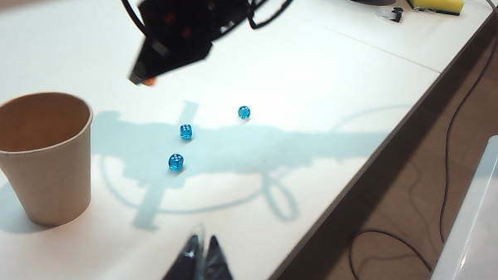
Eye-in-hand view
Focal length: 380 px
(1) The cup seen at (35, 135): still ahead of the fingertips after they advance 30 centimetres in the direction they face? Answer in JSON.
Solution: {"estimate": false}
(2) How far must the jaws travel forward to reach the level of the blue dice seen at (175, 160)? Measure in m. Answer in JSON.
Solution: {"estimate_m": 0.236}
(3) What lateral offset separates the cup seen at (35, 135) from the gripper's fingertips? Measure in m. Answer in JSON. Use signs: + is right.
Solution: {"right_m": -0.162}
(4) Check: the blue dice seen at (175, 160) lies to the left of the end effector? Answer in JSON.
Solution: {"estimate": true}
